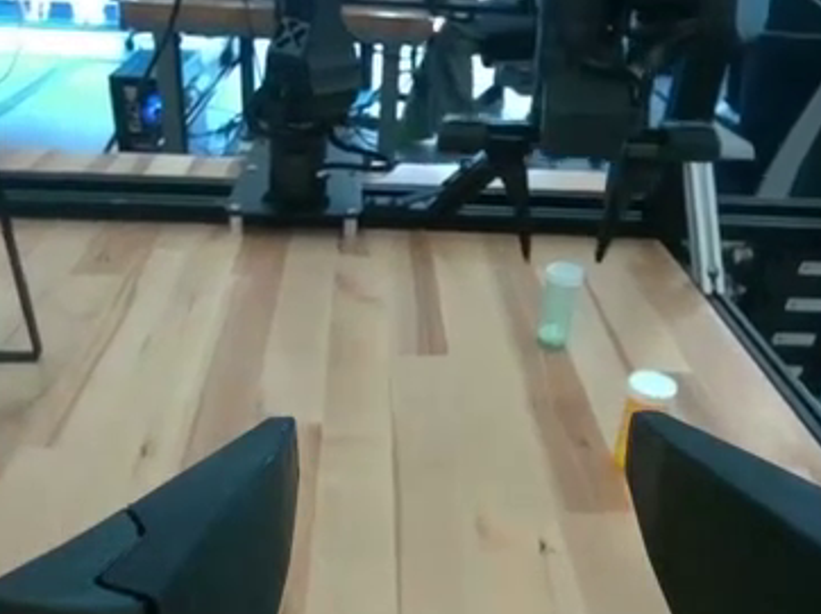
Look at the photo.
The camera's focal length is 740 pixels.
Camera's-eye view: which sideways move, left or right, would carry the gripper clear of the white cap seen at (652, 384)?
left
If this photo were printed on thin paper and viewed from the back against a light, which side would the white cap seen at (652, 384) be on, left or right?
left
